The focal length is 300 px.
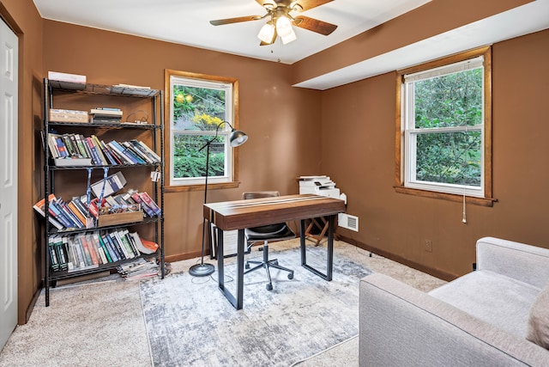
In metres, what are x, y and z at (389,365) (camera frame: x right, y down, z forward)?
(0.48, 0.77, 1.28)

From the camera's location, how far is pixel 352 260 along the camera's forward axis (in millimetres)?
3523

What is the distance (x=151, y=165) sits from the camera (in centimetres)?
303

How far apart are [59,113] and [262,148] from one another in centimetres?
224

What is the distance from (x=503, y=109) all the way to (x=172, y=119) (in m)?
3.22

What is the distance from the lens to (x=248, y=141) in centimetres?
395

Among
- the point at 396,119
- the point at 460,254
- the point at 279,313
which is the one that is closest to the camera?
the point at 279,313

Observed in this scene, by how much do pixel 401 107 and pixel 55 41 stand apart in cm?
354

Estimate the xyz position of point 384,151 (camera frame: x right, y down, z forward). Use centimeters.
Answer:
(131, -38, 361)

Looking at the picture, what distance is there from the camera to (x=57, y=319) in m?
2.27

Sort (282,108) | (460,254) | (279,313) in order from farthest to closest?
(282,108) → (460,254) → (279,313)

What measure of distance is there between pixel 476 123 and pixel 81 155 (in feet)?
11.8

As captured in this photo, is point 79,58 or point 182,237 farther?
point 182,237

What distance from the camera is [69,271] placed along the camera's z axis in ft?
8.88

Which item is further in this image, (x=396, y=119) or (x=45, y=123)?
(x=396, y=119)

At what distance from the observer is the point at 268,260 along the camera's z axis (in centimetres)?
325

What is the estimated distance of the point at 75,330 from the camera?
2133mm

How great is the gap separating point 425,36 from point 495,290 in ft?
6.53

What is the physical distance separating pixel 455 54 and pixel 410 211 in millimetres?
1619

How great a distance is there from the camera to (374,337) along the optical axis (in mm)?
1352

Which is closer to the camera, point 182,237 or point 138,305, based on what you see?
point 138,305

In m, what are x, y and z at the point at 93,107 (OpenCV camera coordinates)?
(-1.79, -0.76, 3.01)

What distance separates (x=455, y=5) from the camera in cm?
229
